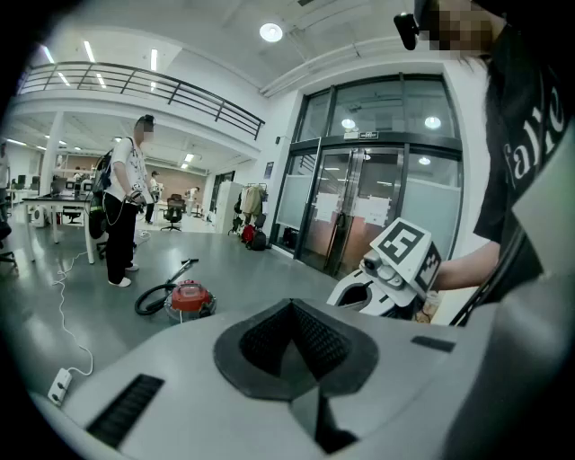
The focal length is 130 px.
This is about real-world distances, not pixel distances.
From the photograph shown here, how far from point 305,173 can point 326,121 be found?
53.83 inches

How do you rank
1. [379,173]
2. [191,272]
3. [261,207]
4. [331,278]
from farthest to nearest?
[261,207] → [331,278] → [379,173] → [191,272]

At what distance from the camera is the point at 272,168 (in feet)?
10.763

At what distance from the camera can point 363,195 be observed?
83.53 inches

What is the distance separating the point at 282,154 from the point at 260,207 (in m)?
1.484

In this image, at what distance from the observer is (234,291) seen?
1435 mm

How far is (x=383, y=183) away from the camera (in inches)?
74.61

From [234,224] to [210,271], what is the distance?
2.186 metres

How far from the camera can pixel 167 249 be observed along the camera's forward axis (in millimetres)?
1859

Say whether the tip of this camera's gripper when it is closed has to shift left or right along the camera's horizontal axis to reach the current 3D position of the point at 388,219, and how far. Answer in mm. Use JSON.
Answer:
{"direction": "right", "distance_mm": 1520}

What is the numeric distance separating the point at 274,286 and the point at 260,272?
1.318ft

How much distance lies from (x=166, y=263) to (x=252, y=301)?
4.441 feet

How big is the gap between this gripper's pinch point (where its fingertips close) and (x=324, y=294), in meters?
1.976

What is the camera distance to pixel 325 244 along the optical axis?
2.573 m

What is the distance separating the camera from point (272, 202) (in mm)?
3360

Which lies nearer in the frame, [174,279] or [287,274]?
[174,279]

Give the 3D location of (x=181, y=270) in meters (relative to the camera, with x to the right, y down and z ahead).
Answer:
(-1.411, 0.536, 1.438)

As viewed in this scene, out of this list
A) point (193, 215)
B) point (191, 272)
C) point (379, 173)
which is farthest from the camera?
point (193, 215)

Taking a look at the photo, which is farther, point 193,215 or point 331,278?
point 193,215

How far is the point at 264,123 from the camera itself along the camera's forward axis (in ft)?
12.177

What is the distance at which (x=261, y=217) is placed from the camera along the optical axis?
3.025 meters

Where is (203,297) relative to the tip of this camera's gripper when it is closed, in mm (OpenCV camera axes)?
(-505, 339, 543)

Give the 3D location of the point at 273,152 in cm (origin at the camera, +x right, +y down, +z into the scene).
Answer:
(-44.1, -205.4, 330.1)

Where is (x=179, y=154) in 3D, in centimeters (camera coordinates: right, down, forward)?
(-454.4, -310.0, 421.3)

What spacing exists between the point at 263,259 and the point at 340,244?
1506 mm

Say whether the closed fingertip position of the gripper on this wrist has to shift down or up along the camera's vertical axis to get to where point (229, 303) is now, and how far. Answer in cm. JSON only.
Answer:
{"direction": "down", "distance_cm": 70.2}
